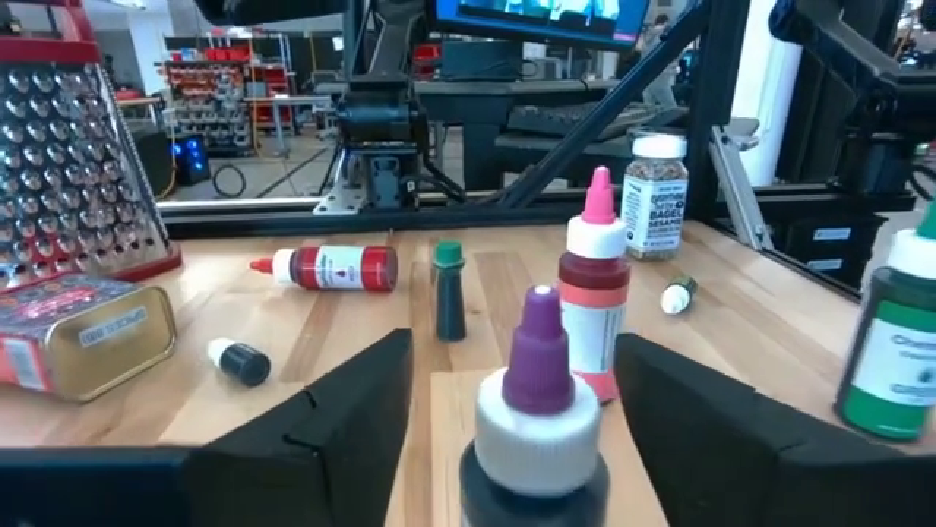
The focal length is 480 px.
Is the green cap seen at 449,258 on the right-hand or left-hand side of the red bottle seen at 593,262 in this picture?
left
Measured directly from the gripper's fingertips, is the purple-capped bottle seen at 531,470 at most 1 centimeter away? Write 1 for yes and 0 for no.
0
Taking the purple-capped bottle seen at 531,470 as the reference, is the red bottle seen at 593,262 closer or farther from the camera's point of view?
farther
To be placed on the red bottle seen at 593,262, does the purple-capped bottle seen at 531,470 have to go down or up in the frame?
up
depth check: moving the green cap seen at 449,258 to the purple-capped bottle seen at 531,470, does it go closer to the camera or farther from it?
closer
